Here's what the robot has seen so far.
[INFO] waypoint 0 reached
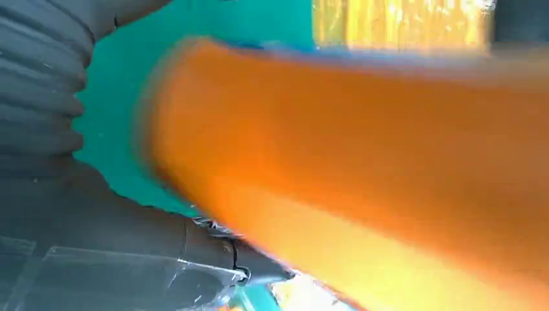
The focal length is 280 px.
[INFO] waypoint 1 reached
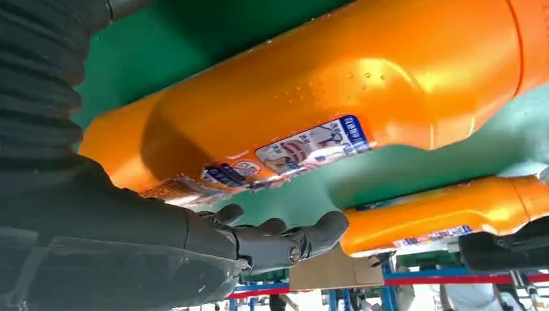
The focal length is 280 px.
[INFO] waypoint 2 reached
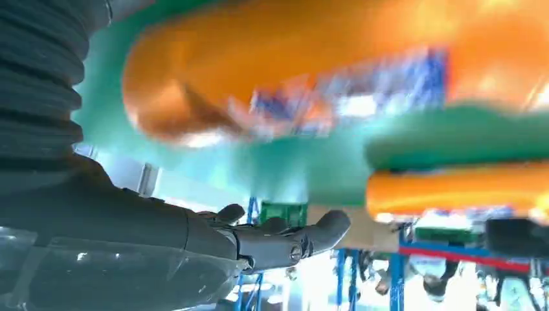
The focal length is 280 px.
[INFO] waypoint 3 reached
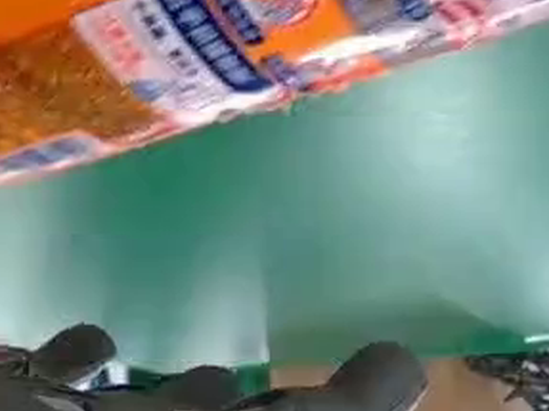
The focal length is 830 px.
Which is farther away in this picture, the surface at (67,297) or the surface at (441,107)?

The surface at (67,297).

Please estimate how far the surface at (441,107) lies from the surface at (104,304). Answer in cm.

~36.3 centimeters.

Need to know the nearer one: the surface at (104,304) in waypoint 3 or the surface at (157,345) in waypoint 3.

The surface at (104,304) in waypoint 3.

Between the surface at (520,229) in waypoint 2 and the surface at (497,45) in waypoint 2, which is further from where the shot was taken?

The surface at (520,229) in waypoint 2.

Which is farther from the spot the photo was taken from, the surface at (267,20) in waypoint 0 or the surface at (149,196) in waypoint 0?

The surface at (149,196) in waypoint 0.

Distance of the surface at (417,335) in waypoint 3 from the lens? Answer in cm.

~69.9 centimeters.

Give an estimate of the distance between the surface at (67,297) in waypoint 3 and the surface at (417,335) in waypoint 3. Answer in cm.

~29.2 centimeters.

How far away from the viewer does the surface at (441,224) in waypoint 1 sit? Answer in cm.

~35.8 centimeters.

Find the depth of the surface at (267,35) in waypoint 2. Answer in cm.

~11.5 centimeters.

